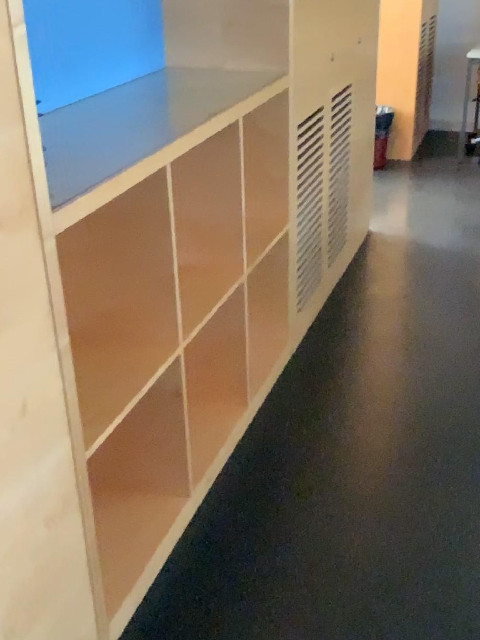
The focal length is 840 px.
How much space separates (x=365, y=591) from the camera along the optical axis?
2131mm

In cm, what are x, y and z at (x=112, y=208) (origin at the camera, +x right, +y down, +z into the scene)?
(-31, -27, 211)

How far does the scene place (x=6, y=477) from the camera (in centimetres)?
149

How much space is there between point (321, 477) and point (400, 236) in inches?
91.9

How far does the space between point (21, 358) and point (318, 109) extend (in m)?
2.27

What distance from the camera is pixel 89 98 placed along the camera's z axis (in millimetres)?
2531

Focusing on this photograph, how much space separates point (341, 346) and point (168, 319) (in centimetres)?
122

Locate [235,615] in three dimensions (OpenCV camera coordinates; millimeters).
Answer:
(-13, 738, 2075)

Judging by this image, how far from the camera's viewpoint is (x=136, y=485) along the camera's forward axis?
2.43 m

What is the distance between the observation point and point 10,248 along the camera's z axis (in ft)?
4.70

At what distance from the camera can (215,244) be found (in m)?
2.74

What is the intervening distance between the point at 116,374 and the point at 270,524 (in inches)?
26.0

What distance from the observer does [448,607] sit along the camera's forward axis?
6.77 ft

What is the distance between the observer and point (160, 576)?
7.24ft

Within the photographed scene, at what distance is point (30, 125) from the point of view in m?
1.44

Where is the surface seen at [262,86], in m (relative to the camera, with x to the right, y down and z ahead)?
(0.08, -0.80, 2.96)

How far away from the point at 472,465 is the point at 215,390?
87cm
